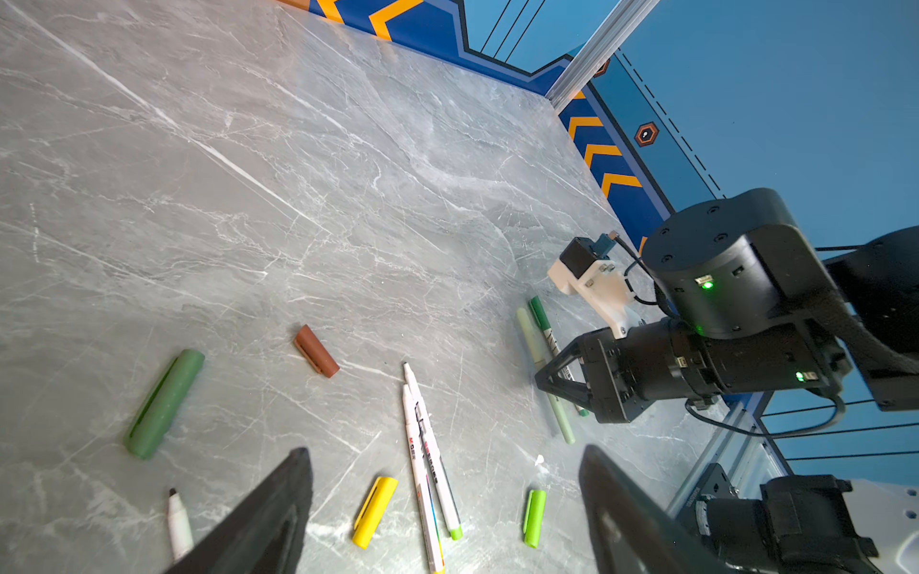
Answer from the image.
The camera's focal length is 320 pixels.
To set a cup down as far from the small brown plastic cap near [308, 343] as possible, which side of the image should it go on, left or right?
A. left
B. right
B

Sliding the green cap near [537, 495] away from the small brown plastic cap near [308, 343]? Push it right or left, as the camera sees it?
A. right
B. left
A

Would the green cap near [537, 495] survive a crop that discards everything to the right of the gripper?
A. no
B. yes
A

